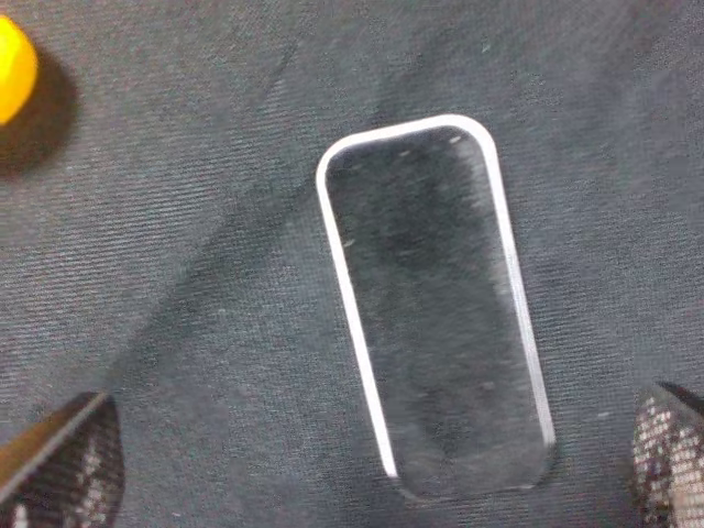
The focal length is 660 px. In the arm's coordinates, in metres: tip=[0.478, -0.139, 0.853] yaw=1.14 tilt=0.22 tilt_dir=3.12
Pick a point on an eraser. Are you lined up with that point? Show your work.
Eraser: at (435, 304)
Spot straight below the gripper: (390, 294)
Gap right in the image ≈ 0.016 m
Gap up in the image ≈ -0.004 m
Image right, in the arm's axes = (cos(yaw), sin(yaw)) = (cos(1.14), sin(1.14)) = (0.418, 0.909)
Image up, in the arm's axes = (-sin(yaw), cos(yaw)) = (-0.909, 0.418)
Move = gap right · image right + gap up · image up = 0.016 · (0.418, 0.909) + (-0.004) · (-0.909, 0.418) = (0.010, 0.013) m
Goal = tip + move = (0.478, -0.139) + (0.010, 0.013) = (0.488, -0.126) m
Distance to move = √(0.010² + 0.013²) = 0.016 m
Lined up (within 0.02 m)? 0.016 < 0.02, so yes
